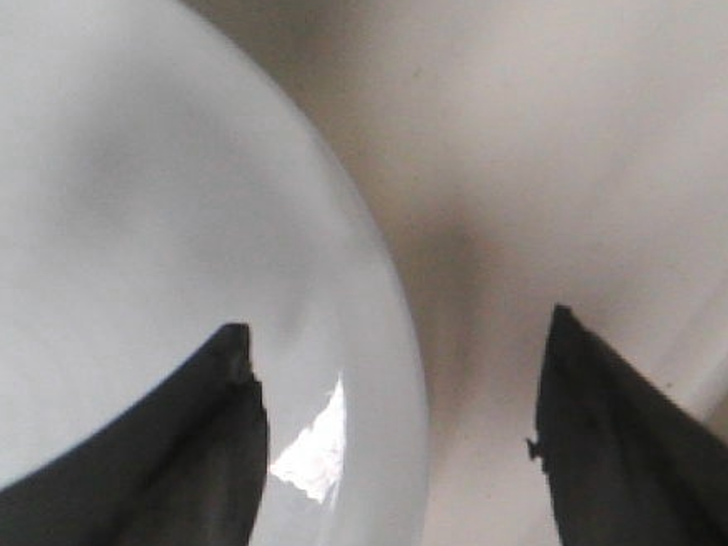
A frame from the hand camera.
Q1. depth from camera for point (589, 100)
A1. around 15.3 cm

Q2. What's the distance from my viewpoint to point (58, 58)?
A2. around 15.0 cm

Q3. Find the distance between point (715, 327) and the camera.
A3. around 16.3 cm

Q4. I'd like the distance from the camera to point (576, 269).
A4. around 16.2 cm

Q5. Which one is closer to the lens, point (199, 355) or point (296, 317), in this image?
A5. point (199, 355)

